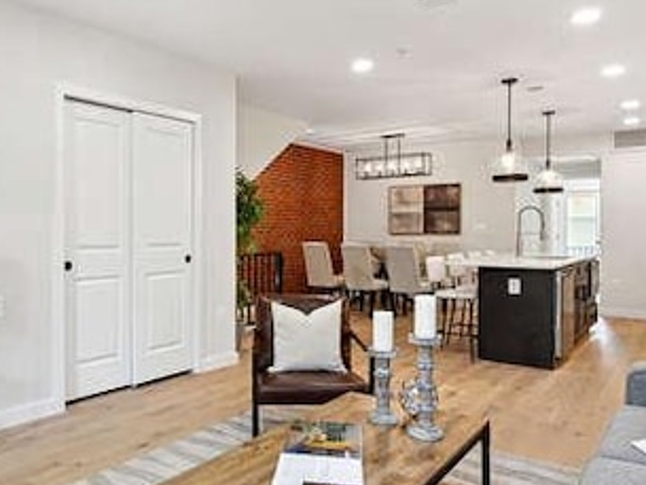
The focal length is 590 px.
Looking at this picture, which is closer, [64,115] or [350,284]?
[64,115]

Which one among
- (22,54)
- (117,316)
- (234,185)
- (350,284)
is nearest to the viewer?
(22,54)

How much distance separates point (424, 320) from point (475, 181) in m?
7.40

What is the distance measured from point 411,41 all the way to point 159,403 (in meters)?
3.18

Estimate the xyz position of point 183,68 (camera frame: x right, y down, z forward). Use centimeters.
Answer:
(-114, -140, 462)

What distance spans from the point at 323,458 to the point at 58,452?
5.98 ft

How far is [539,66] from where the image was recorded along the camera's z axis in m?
5.29

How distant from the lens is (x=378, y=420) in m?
2.30

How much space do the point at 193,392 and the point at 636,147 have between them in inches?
279

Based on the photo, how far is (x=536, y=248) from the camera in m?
9.26

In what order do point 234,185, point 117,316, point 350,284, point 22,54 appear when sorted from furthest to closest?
1. point 350,284
2. point 234,185
3. point 117,316
4. point 22,54

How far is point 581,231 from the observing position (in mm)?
11379

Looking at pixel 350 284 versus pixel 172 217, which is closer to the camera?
pixel 172 217

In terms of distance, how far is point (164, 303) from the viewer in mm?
4489

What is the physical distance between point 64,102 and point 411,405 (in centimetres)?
291

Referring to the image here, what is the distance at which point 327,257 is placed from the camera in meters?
8.25

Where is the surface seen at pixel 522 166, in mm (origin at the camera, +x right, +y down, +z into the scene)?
(2861, -1125, 9184)

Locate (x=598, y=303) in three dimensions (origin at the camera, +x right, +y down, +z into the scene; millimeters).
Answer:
(3741, 854, 8786)

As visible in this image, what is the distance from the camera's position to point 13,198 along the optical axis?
3378mm

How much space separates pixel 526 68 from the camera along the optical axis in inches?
211

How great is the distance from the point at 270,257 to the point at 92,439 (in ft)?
16.9

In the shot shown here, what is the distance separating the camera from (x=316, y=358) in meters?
3.37

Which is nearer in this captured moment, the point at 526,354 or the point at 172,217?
the point at 172,217
